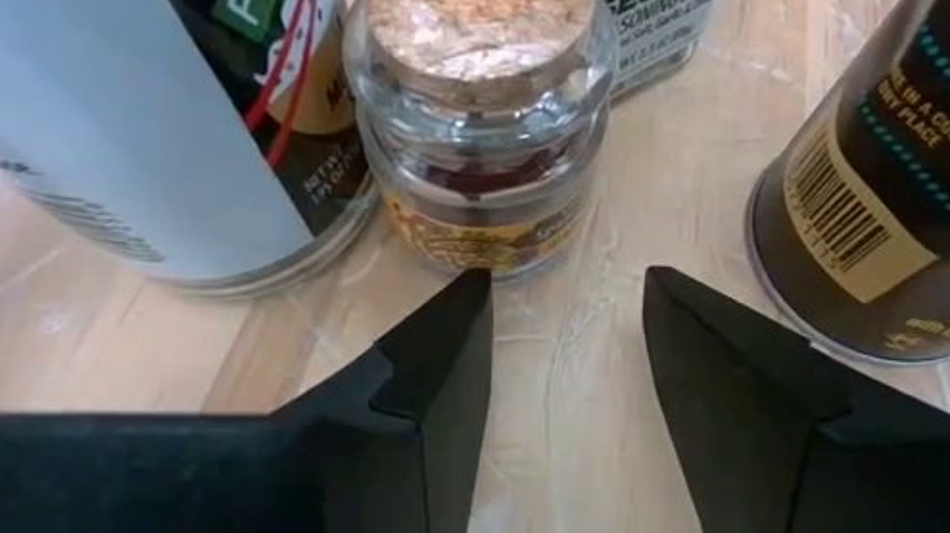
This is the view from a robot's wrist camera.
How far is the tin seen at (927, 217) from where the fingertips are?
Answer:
5.7 cm.
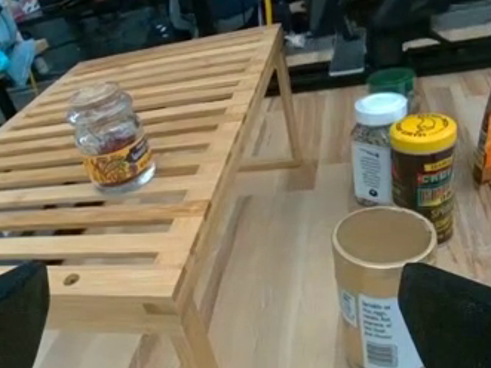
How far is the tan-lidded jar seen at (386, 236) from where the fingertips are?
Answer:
24.3 cm.
